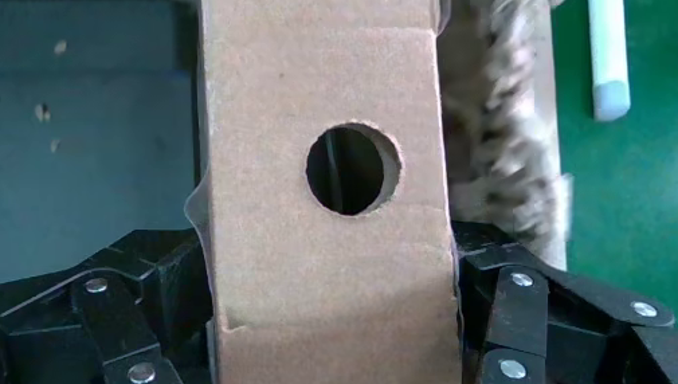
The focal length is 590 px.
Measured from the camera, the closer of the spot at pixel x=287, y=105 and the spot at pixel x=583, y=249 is the spot at pixel x=287, y=105.
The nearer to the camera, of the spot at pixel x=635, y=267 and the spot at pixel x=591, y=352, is the spot at pixel x=591, y=352.
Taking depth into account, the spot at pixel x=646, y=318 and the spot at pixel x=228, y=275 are 7.7 centimeters apart.
